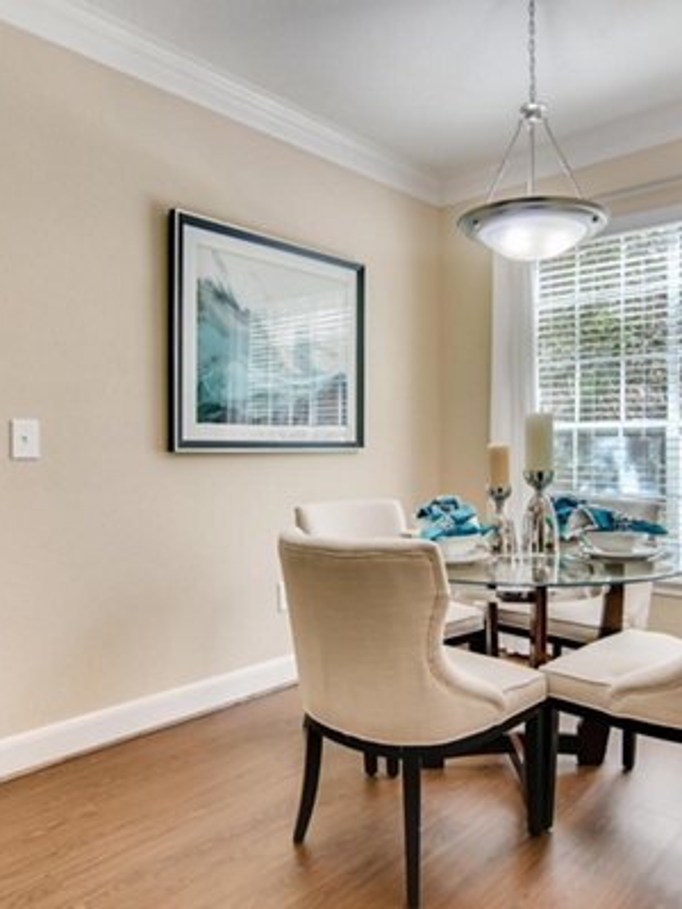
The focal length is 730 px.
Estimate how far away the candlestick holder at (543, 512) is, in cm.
240.4
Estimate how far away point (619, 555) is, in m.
2.27
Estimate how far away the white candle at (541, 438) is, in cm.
232.0
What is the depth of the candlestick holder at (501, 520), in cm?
240.7
